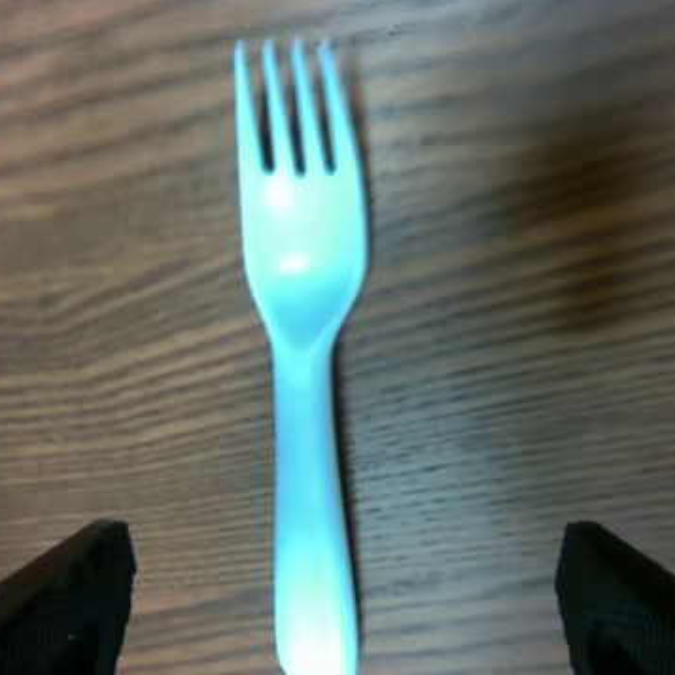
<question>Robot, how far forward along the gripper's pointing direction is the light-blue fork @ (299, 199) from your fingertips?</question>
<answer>approx. 4.6 centimetres</answer>
